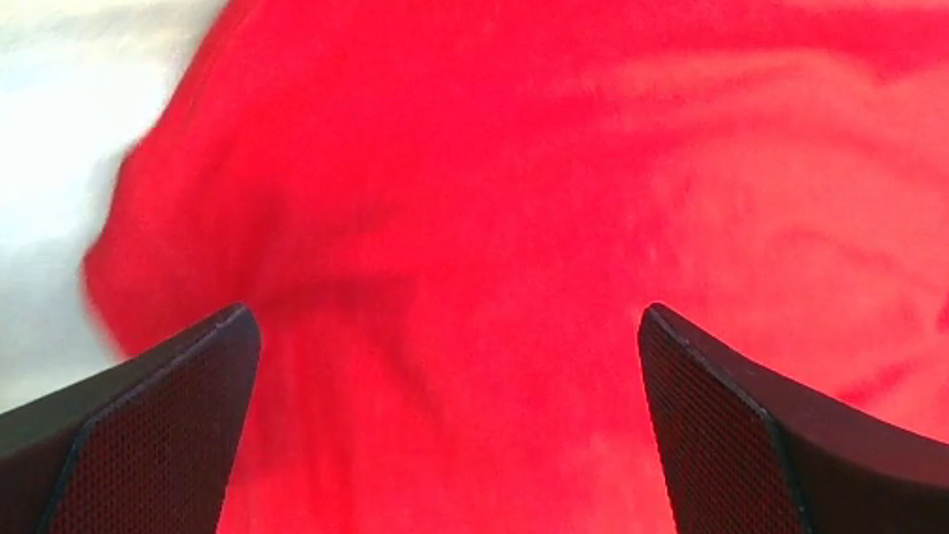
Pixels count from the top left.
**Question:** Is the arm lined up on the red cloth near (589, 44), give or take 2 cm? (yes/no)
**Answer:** No

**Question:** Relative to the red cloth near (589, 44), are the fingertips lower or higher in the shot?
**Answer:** Lower

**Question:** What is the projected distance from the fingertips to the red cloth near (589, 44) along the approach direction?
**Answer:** 0.089 m

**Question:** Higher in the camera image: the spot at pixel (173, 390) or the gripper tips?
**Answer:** The gripper tips

